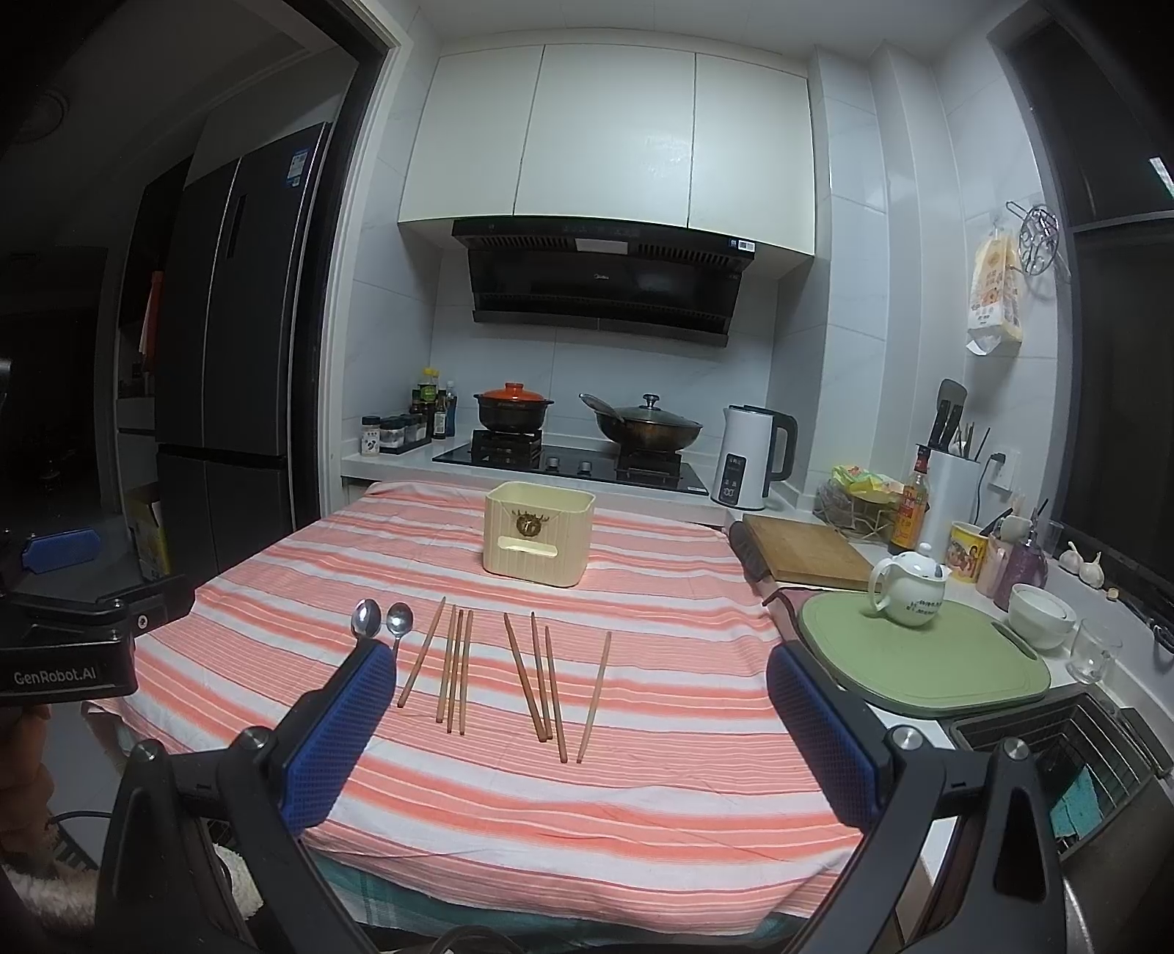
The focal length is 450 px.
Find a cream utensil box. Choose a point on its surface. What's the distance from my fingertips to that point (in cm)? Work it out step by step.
Where the fingertips would meet: at (582, 631), depth ~ 12.9 cm
Cream utensil box: at (536, 528), depth ~ 68.1 cm
Ahead = object depth - fingertip depth = 68.1 - 12.9 = 55.2 cm
Right of the fingertips ~ -6.6 cm
Down from the fingertips ~ -0.5 cm
Straight-line distance = sqrt(ahead**2 + right**2 + down**2) = sqrt(55.2**2 + (-6.6)**2 + (-0.5)**2) = 55.6 cm
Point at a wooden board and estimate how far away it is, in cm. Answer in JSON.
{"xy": [808, 555], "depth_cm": 71.3}
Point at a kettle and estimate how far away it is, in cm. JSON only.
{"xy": [743, 475], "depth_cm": 101.5}
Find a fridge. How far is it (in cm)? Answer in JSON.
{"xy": [234, 260], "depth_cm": 94.6}
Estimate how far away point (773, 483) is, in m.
1.282
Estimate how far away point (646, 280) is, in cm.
129.1
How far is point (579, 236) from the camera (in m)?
1.124
